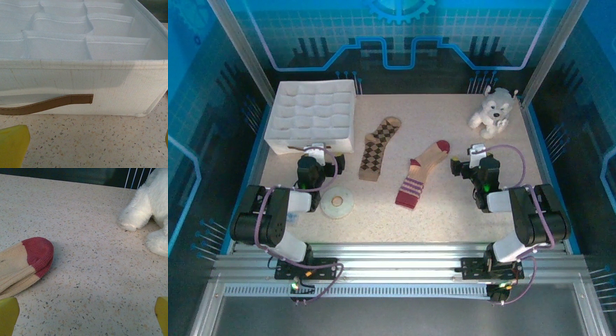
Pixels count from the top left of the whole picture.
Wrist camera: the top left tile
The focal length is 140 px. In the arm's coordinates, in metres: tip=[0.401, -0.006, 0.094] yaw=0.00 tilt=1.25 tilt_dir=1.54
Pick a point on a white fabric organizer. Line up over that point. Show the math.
White fabric organizer: at (88, 80)
Going straight down, the gripper lands at: (90, 165)
Offset right in the image ~ -0.008 m
Offset up in the image ~ 0.048 m
Image right, in the arm's axes = (cos(yaw), sin(yaw)) = (cos(0.00), sin(0.00)) = (1.000, 0.000)
Image up, in the arm's axes = (-sin(yaw), cos(yaw)) = (0.000, 1.000)
Move = offset right * image right + offset up * image up = -0.008 * (1.000, 0.000) + 0.048 * (0.000, 1.000) = (-0.008, 0.048) m
Goal = tip + move = (0.401, -0.006) + (-0.008, 0.048) = (0.393, 0.042) m
Length of the move = sqrt((-0.008)**2 + 0.048**2) = 0.049 m
Lined up to begin with (within 0.02 m)? 0.049 >= 0.02, so no
